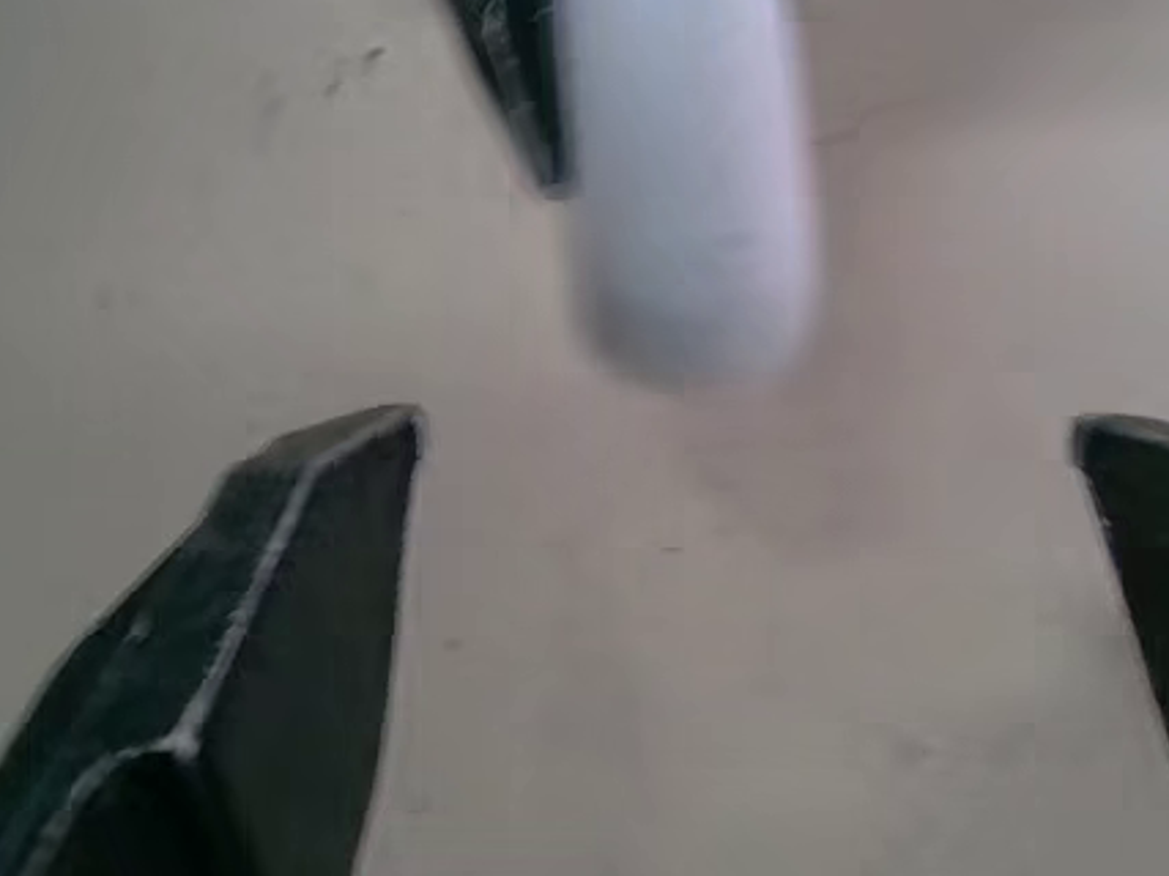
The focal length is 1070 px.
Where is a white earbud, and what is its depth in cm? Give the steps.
Position in the image: (694, 217)
Opposite edges: (570, 133), (805, 116)
Size in the image = √((805 − 570)² + (133 − 116)²) = 236 px
True size ≈ 2.3 cm
Distance = focal length × true size ÷ size in the image = 1070 × 2.3 ÷ 236 = 10.4 cm
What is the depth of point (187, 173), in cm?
17.6
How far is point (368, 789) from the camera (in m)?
0.081
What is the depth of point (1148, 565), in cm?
9.0
